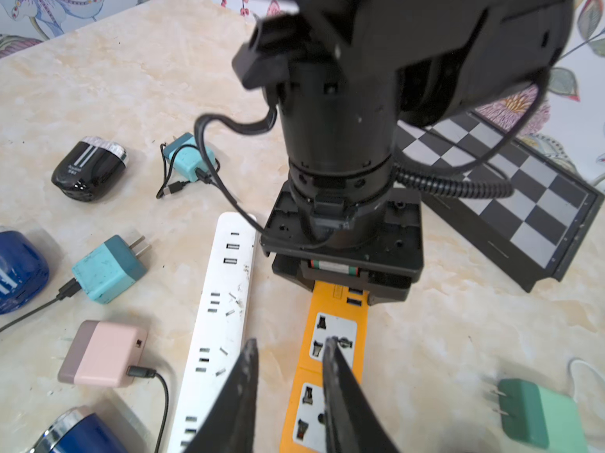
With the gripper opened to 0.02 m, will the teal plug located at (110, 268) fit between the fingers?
No.
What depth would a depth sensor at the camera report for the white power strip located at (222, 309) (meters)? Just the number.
0.227
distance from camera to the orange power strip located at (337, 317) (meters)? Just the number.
0.219
